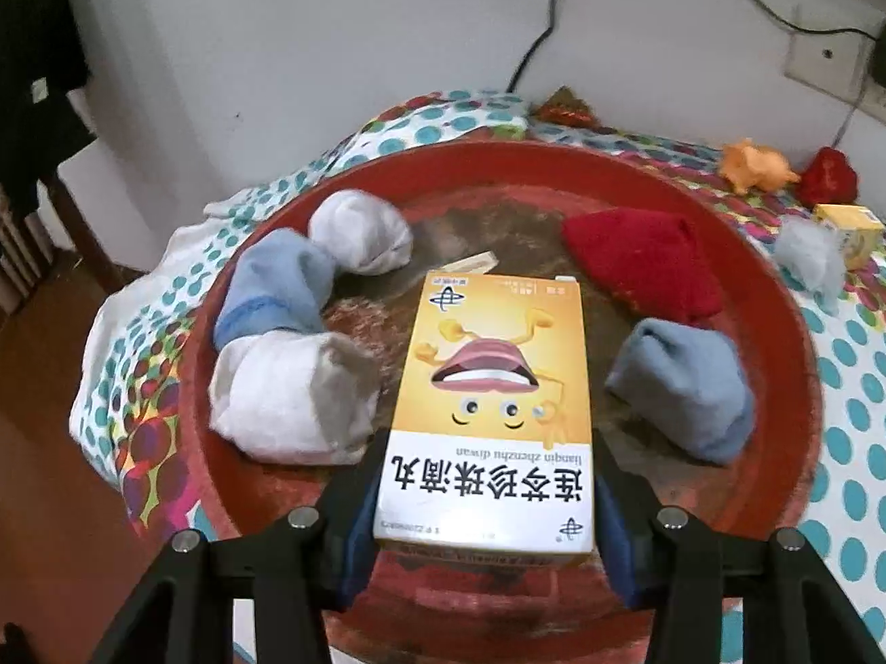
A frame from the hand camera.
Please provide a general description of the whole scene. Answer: A round red tray holding several bundled pieces of white, blue and red fabric rests on a cloth with colourful dots. A yellow and white box with a cartoon face appears upside down between the jaws of a black gripper. Behind the tray, a few small items, including an orange animal figurine, lie near a pale wall.
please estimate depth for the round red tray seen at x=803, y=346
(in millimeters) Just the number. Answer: 165
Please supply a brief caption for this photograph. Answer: Gripper with a cartoon-faced box above a red tray
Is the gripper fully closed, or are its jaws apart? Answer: Its jaws are apart.
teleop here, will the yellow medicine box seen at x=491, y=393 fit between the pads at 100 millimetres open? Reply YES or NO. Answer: YES
